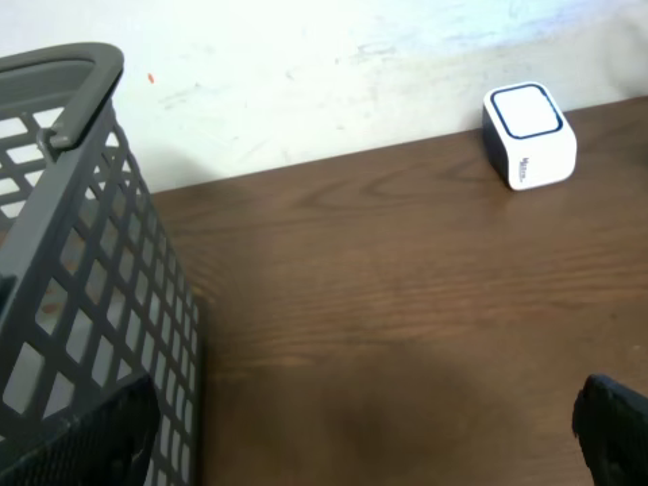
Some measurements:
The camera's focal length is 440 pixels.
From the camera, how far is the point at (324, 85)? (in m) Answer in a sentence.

Measured from the camera, the point at (324, 85) is 0.608 metres away.

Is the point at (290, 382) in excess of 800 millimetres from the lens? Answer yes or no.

No

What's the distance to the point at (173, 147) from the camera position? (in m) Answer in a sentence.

From the viewpoint of this photo, the point at (173, 147) is 0.658 metres away.

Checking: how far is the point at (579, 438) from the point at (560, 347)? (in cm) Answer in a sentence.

Measured in 3D, the distance from the point at (579, 438) to the point at (560, 347) is 33.7 centimetres.

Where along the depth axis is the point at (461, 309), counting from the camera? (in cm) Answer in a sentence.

In camera coordinates, the point at (461, 309) has a depth of 43.2 centimetres.

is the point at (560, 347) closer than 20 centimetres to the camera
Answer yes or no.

No

